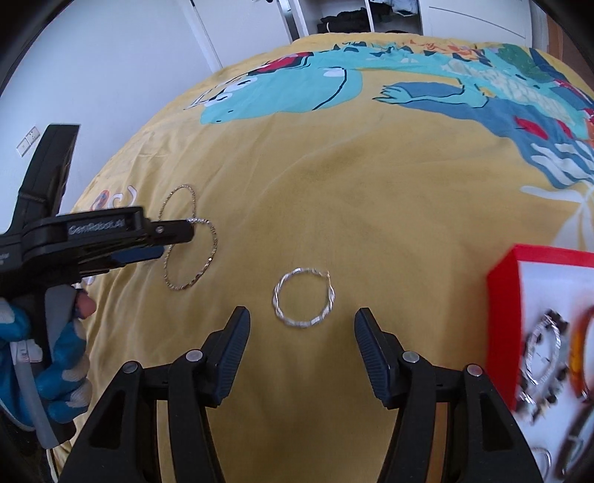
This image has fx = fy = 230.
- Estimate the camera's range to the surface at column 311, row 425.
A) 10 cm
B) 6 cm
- A)
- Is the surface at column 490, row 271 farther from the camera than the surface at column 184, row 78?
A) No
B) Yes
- A)
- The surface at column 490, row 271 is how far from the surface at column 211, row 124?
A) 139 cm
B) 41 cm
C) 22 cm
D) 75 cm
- B)
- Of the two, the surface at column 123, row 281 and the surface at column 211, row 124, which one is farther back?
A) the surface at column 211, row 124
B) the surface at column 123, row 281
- A)
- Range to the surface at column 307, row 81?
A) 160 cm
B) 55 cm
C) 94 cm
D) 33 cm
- D)
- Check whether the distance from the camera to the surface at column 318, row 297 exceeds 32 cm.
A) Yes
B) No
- B)
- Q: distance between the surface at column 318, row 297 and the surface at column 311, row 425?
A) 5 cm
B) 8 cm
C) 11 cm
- B)
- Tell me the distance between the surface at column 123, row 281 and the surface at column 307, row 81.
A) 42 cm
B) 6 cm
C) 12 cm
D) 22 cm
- A)
